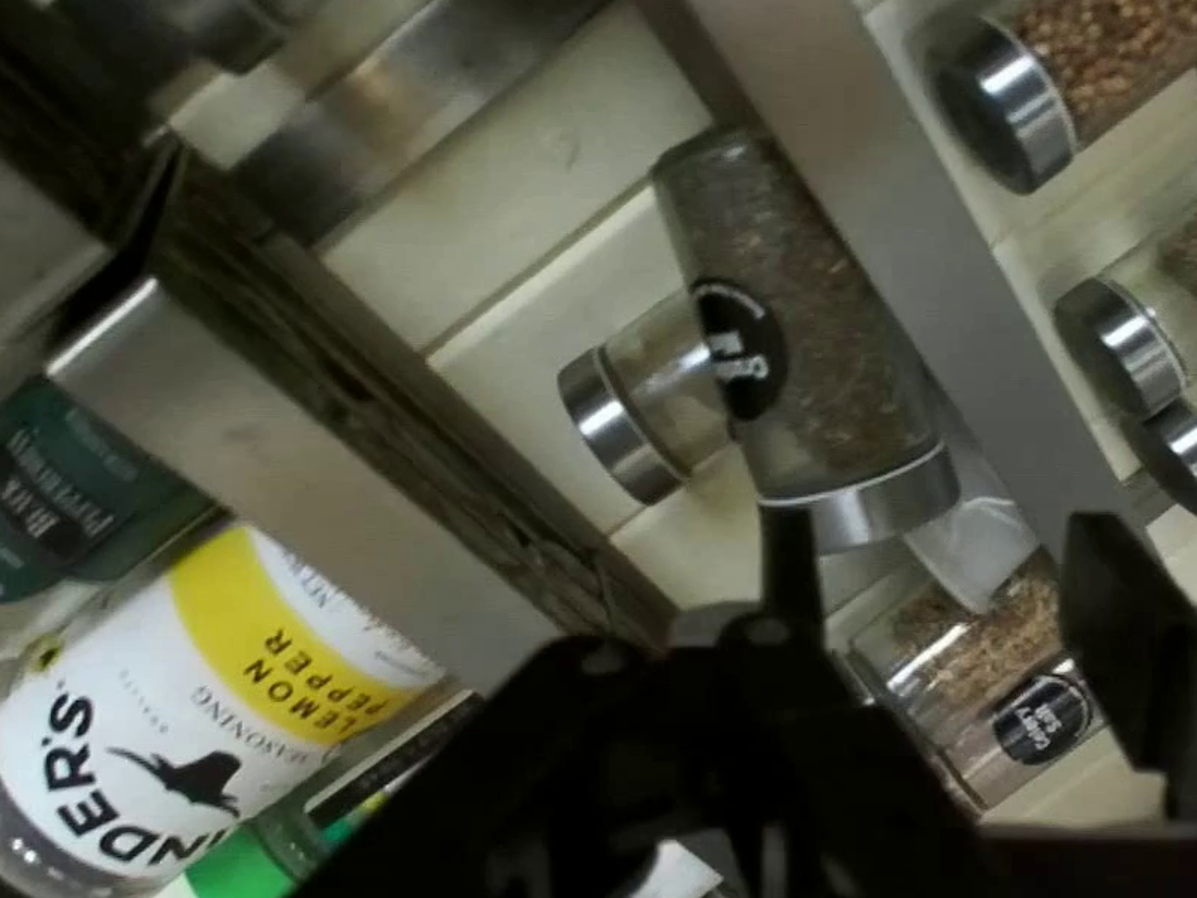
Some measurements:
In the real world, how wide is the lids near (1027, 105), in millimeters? 43
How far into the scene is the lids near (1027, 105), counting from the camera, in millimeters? 254
